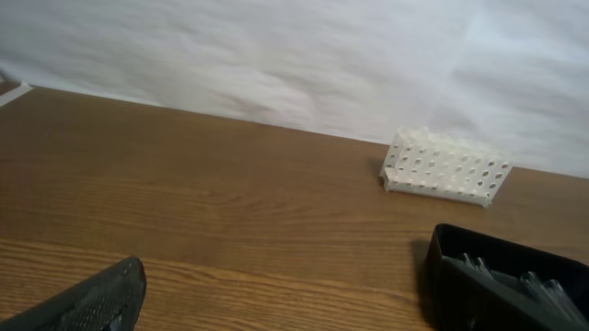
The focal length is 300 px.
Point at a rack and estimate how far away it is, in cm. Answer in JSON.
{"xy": [444, 165], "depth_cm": 46.2}
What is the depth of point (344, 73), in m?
0.58
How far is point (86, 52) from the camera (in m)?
0.59
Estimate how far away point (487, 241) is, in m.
0.35
